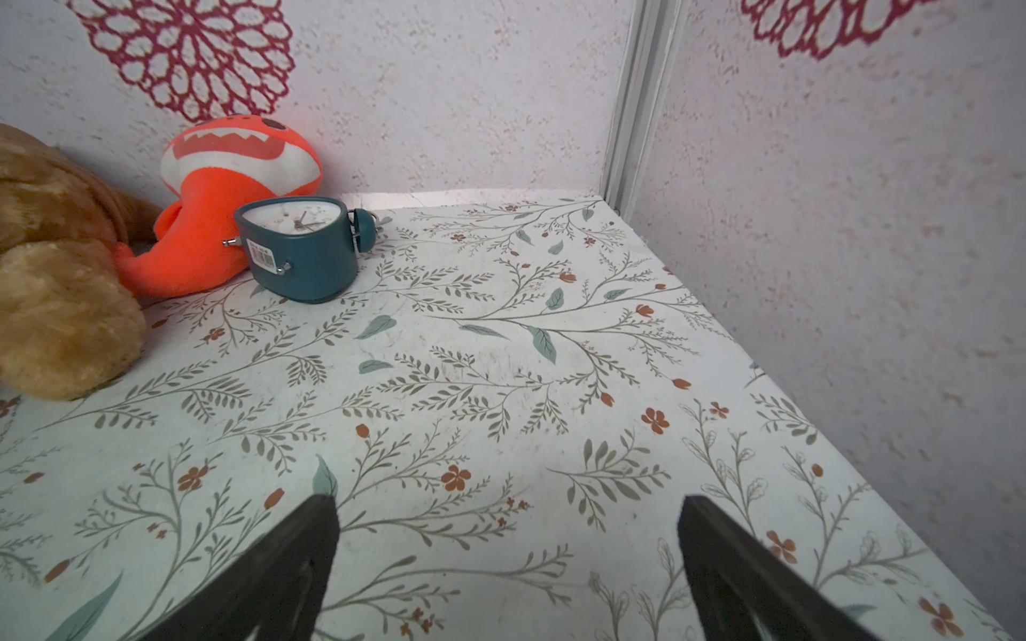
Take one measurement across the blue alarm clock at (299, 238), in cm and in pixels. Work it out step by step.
True size ~ 9.1 cm
Opposite edges: (279, 294), (315, 196)
Size in the image = sqrt((315 - 279)**2 + (294 - 196)**2) = 104 px
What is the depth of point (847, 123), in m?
0.248
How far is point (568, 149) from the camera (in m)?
0.489
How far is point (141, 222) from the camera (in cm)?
34.2
